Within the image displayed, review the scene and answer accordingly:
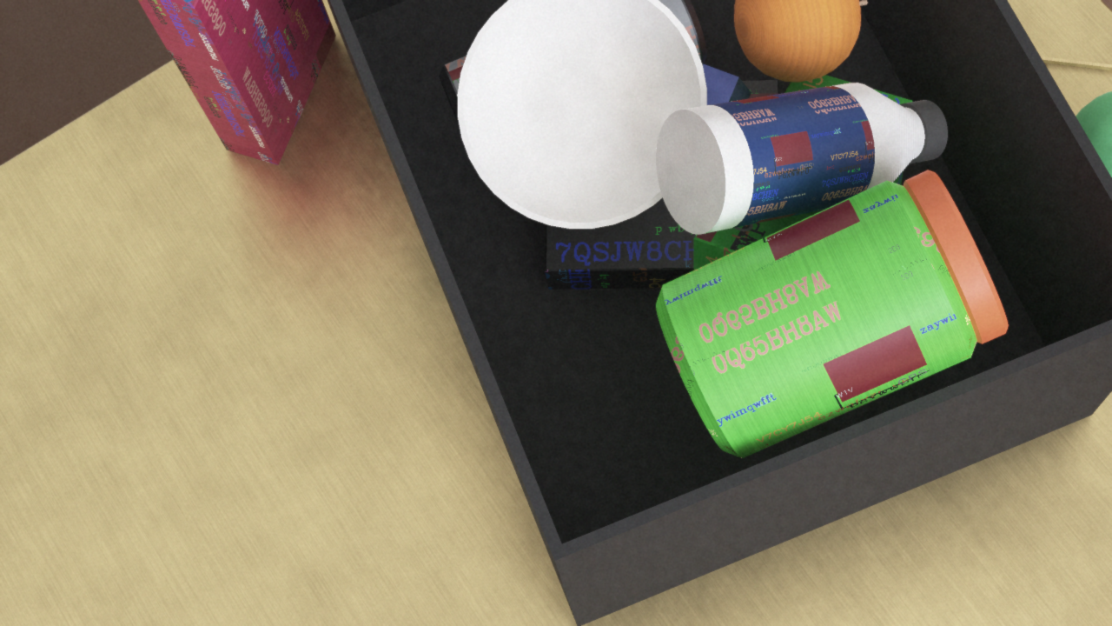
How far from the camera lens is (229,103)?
885 millimetres

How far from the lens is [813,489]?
757 millimetres

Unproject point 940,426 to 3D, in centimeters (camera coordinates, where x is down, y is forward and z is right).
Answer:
(5.3, 74.0, 17.8)

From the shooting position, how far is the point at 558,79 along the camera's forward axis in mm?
809

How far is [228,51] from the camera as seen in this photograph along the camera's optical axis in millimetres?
838

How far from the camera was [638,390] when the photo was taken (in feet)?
2.90

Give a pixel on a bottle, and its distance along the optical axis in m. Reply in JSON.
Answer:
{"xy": [788, 153], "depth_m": 0.724}

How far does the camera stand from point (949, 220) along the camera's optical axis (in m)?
0.68

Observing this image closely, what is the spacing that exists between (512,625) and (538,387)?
0.13 m

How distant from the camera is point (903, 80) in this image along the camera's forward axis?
3.061ft

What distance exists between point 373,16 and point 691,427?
0.33 meters

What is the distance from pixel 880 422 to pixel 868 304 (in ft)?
0.18

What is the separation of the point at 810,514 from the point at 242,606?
0.31 m

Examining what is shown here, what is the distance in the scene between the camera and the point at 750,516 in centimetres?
75.8

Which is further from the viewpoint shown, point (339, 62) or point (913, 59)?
point (339, 62)

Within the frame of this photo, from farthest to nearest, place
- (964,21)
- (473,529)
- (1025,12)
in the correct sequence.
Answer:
(1025,12) > (473,529) > (964,21)

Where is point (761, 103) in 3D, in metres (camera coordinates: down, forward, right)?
(-0.096, 0.735, 0.095)

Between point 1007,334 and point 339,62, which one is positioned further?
point 339,62
